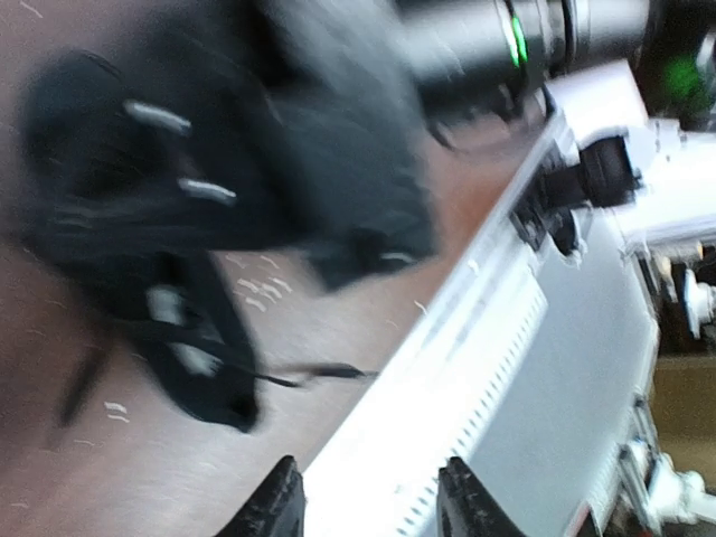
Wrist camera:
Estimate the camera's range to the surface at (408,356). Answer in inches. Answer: 12
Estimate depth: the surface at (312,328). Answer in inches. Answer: 10
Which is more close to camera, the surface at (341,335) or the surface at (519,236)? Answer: surface at (341,335)
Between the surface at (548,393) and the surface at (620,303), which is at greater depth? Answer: surface at (620,303)
